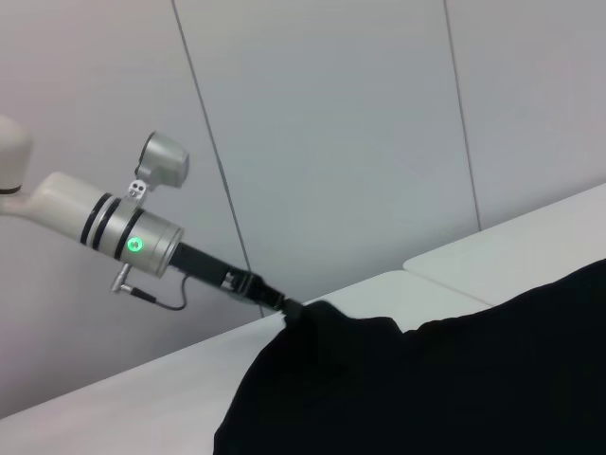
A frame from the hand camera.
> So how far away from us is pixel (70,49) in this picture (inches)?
28 inches
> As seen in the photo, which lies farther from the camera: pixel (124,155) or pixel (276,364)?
pixel (124,155)
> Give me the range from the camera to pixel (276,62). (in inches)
32 inches
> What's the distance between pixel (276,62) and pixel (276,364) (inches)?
16 inches
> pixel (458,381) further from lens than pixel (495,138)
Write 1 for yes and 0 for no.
0
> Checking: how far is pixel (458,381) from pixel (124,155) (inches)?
20 inches
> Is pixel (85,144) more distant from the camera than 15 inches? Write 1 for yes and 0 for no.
1
